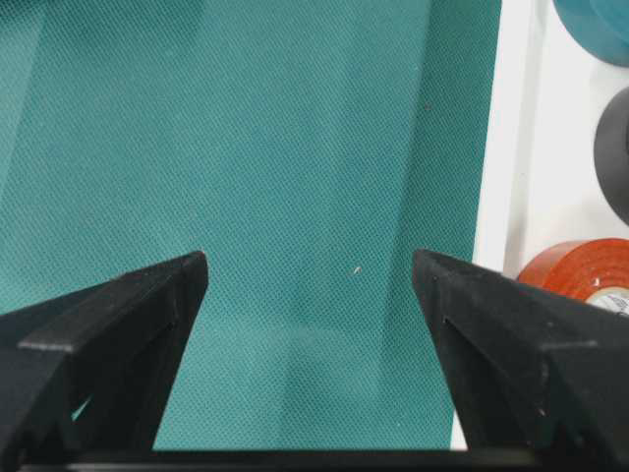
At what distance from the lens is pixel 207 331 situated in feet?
0.74

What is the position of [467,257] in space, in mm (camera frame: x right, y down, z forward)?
(62, 5, 252)

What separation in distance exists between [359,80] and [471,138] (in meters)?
0.05

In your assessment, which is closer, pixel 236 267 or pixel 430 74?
pixel 236 267

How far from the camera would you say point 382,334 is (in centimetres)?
24.1

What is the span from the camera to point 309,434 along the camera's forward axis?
23.1cm

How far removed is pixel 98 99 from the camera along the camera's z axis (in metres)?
0.22

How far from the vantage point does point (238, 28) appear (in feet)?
0.78

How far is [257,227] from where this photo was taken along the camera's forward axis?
9.17 inches

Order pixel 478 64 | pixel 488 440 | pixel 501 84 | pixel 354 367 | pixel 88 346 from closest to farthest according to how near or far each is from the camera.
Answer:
pixel 88 346 → pixel 488 440 → pixel 501 84 → pixel 354 367 → pixel 478 64

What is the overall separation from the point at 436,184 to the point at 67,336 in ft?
0.60

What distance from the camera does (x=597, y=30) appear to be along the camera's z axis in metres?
0.26

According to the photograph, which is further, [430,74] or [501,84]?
[430,74]

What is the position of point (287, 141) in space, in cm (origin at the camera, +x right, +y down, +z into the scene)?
(-0.9, -3.9, 23.9)

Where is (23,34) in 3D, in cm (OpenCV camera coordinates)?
(-9.9, -7.2, 21.9)

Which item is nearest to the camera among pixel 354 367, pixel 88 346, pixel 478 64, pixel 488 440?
pixel 88 346

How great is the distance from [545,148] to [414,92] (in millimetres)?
60

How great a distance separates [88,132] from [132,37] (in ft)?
0.12

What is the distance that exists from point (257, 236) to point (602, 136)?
0.488ft

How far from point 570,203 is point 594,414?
203 millimetres

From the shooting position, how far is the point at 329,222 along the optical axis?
0.24 m

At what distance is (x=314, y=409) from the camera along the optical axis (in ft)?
0.76

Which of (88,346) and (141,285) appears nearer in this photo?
(88,346)
